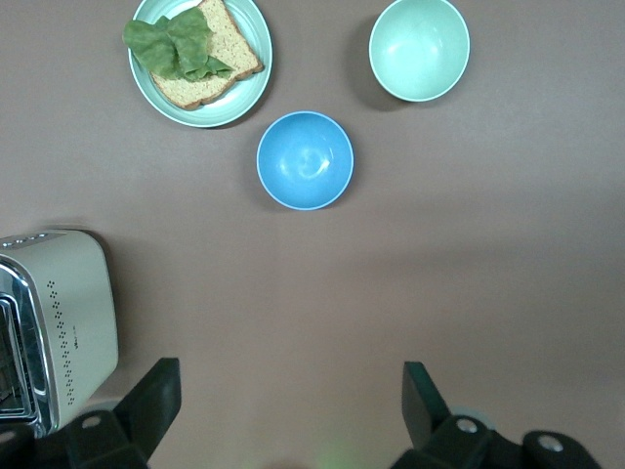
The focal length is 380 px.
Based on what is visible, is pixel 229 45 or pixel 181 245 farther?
pixel 181 245

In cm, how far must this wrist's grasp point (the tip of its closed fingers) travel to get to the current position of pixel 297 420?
55.9

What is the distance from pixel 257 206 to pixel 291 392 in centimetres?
32.4

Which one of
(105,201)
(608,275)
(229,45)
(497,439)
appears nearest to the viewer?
(497,439)

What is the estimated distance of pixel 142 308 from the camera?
615 mm

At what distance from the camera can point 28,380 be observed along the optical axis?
447 millimetres

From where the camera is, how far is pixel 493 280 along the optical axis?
2.042 ft

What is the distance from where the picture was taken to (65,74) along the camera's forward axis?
545 millimetres

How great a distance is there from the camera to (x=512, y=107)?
572mm

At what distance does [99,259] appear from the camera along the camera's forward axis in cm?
56.2

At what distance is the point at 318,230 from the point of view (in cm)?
60.0

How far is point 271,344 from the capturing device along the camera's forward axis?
0.633 metres

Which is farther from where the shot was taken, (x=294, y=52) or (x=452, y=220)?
(x=452, y=220)

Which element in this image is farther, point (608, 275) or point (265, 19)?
point (608, 275)

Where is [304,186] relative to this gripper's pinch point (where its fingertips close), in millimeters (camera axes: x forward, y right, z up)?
(408, -7, 141)

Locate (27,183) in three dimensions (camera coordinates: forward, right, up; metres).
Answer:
(0.571, -0.439, 0.085)

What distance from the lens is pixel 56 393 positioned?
457 mm

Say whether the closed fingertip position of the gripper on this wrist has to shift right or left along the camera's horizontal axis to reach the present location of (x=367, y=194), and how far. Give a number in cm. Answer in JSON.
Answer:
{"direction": "right", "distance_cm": 9.2}

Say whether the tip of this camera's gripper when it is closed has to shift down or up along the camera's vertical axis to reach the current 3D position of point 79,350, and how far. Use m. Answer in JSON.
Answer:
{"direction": "down", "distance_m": 0.087}

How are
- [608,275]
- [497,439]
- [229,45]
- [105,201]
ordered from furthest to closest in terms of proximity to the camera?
1. [608,275]
2. [105,201]
3. [229,45]
4. [497,439]

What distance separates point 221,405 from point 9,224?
0.447m

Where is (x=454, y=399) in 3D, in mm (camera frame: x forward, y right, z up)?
(661, 244, -282)

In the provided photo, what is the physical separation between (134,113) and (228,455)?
1.950ft

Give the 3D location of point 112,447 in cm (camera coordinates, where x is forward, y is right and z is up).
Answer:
(8.9, -4.8, -5.0)

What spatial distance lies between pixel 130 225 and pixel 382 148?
16.11 inches

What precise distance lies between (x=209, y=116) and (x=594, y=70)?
580 mm

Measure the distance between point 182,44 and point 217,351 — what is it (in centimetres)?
46.7
